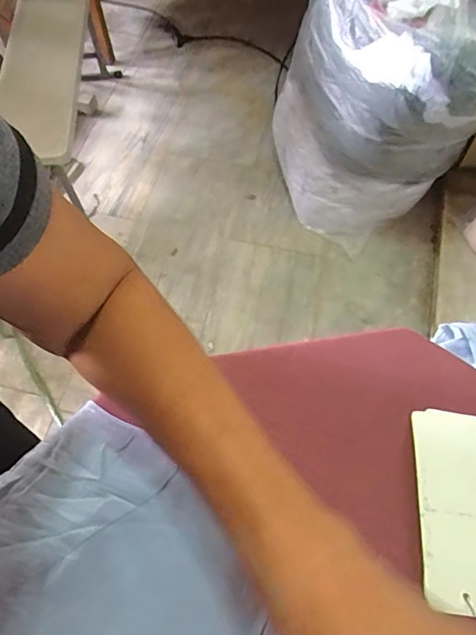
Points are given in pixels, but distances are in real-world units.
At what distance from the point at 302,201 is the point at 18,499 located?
1.264m

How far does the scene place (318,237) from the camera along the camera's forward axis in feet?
4.759

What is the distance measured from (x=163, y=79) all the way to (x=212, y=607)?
179.3 cm

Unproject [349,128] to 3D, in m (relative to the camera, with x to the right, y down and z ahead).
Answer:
(0.276, -0.469, 1.165)

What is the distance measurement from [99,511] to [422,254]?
1.360m

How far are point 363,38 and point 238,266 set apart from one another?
64.5cm

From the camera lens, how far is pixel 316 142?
4.262 feet

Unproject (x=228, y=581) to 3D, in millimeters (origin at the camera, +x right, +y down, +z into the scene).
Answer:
(-6, 158, 284)

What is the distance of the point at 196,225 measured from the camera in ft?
4.872

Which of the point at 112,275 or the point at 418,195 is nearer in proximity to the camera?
the point at 112,275

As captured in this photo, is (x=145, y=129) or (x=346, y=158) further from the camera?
(x=145, y=129)

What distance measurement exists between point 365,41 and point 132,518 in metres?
1.107

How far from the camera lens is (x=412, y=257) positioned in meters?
1.443

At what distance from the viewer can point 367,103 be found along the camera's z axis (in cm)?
107.4

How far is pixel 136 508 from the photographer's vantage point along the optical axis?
0.309m

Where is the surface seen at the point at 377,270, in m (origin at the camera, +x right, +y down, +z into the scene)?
(0.419, -0.144, 1.430)

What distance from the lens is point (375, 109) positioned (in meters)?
1.071

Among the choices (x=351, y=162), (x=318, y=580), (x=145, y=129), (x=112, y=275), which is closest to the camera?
(x=318, y=580)

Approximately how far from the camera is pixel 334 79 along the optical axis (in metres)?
1.106

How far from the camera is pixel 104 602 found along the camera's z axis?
0.285 meters

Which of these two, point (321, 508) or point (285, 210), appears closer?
point (321, 508)

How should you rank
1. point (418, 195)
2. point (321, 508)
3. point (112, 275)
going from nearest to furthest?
point (321, 508) → point (112, 275) → point (418, 195)

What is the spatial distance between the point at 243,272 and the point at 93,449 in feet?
3.526
